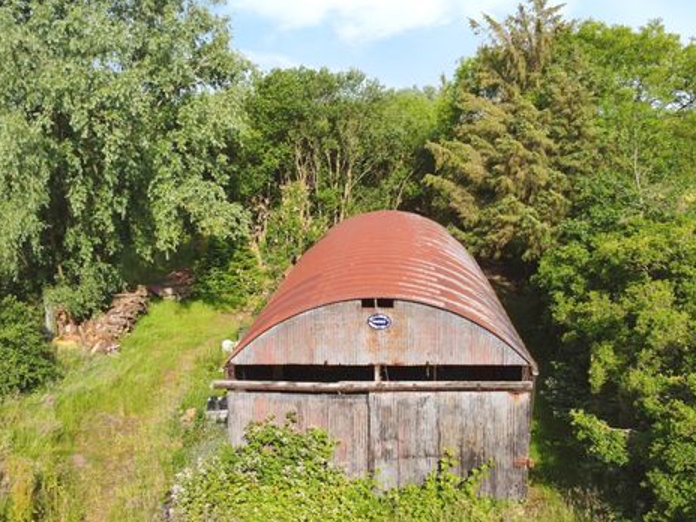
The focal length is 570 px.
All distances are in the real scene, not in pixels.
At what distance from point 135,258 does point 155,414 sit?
43.5ft

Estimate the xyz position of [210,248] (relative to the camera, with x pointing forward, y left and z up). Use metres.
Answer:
(24.86, 5.94, 0.56)

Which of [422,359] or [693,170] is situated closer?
[422,359]

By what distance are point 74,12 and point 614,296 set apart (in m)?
16.9

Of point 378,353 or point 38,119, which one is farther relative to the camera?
point 38,119

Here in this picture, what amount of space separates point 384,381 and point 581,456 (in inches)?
200

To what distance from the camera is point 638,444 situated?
9773 millimetres

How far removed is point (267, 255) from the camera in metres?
26.7

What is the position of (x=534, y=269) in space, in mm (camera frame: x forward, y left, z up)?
(24755, -8110, -354)

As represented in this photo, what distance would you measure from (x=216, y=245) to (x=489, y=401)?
16.5m

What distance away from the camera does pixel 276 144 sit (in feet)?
89.1

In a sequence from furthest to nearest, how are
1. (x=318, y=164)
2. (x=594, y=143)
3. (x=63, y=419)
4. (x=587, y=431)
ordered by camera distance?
(x=318, y=164), (x=594, y=143), (x=63, y=419), (x=587, y=431)

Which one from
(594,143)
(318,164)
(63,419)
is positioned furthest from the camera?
(318,164)

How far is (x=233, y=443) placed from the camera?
37.0ft

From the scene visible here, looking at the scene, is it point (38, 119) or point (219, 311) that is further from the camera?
point (219, 311)

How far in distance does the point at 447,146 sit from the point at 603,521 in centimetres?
1852

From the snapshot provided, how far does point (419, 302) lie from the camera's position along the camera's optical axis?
1064cm

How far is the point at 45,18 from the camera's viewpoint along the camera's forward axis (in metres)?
17.0

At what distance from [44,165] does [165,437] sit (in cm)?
897

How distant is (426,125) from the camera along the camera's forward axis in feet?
101

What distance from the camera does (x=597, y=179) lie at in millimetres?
20201

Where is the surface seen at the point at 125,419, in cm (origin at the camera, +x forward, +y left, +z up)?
(1510, 582, -413)

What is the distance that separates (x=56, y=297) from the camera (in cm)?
1965
